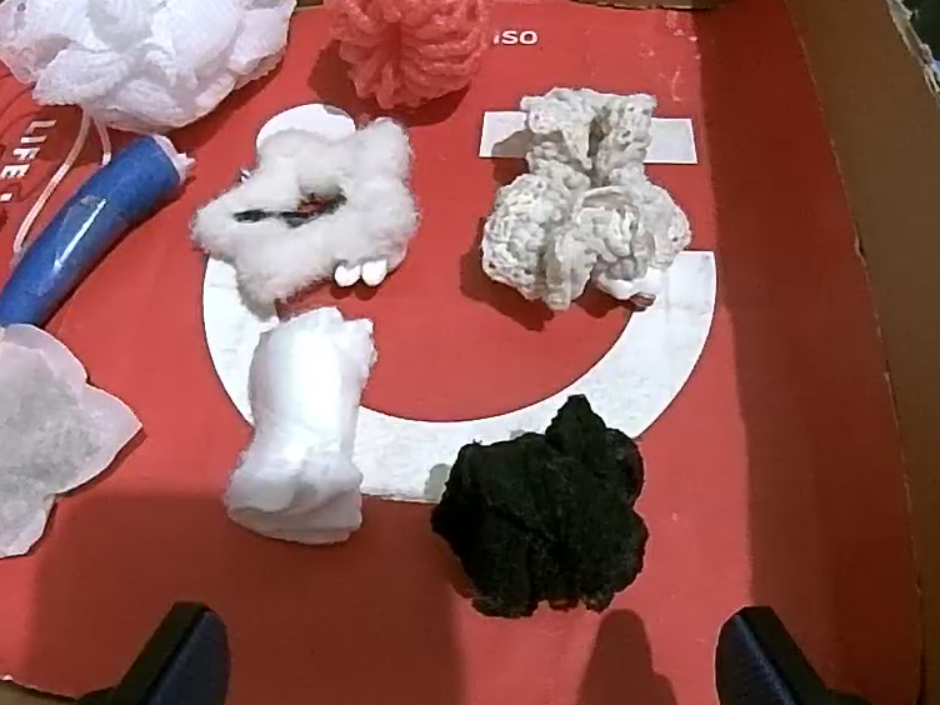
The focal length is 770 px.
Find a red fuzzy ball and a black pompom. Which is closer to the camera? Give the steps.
Red fuzzy ball: at (414, 1), depth ≈ 18.5 cm
Black pompom: at (539, 520), depth ≈ 13.4 cm
Comparison: 13.4 < 18.5
Closer to the camera: black pompom
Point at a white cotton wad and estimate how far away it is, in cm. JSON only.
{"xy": [144, 24], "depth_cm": 19.2}
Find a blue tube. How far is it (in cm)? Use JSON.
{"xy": [144, 176], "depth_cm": 20.4}
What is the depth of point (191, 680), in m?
0.095
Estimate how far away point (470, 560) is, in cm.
14.6
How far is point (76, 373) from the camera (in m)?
0.178
